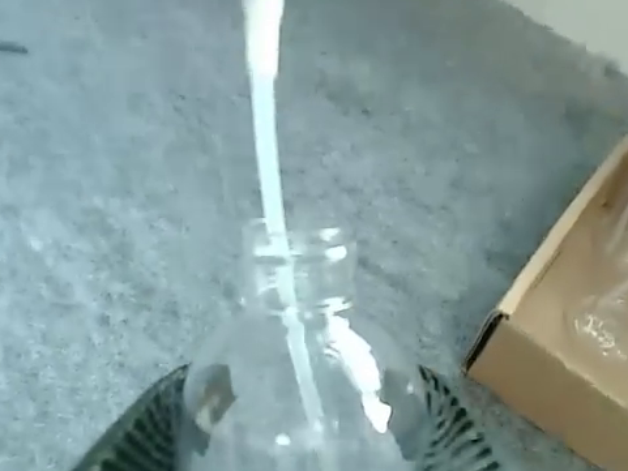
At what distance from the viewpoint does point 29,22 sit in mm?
357

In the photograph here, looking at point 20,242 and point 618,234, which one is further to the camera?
point 618,234

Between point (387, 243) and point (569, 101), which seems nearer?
point (387, 243)

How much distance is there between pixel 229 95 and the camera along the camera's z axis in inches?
13.24

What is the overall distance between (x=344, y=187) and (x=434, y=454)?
208 millimetres

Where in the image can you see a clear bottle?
[290, 433]

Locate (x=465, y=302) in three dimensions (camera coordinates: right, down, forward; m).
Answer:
(0.067, 0.030, 0.259)

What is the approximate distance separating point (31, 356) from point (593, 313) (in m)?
0.233

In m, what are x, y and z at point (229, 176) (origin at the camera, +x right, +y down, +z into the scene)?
(-0.042, -0.029, 0.292)

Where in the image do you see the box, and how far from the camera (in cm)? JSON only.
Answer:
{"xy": [572, 343], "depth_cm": 25.0}

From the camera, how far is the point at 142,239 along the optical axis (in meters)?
0.258

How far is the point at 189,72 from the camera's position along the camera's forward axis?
346mm

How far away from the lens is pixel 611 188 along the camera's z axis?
297 mm

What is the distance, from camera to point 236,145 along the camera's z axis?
12.15 inches

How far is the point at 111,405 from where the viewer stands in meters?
0.205

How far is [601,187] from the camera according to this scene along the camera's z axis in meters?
0.268

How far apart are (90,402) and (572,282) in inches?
8.43

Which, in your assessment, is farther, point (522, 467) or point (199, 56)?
point (199, 56)

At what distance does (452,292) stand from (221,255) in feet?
0.342
